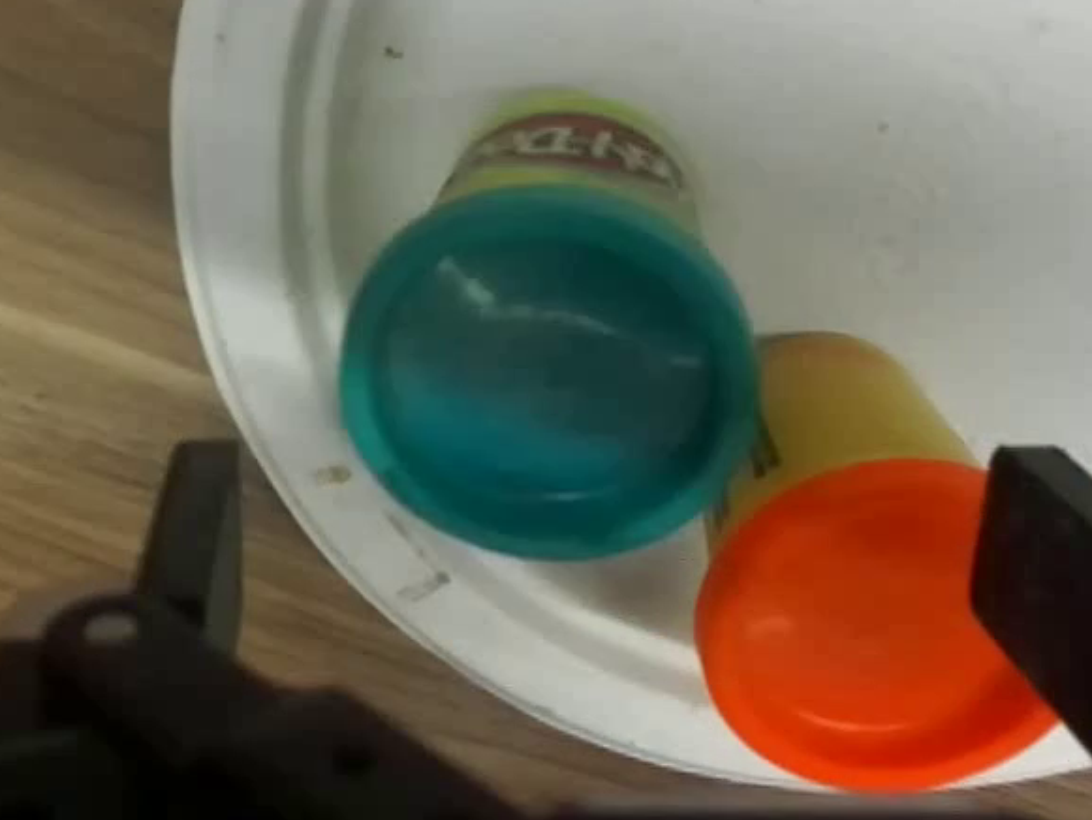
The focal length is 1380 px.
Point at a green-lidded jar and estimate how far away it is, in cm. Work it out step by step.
Pixel: (549, 371)
Edges: (346, 429), (719, 264)
Size in pixels = √((719 − 346)² + (429 − 264)²) = 408 px
Actual size ≈ 4.9 cm
Depth = focal length × actual size / size in pixels = 1380 × 4.9 / 408 = 16.6 cm
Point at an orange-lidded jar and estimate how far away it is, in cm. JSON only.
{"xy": [858, 625], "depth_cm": 17.9}
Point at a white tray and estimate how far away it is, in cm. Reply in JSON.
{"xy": [1045, 47], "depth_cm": 19.8}
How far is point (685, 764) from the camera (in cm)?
24.0
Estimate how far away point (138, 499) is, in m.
0.248
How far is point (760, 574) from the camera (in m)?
0.176
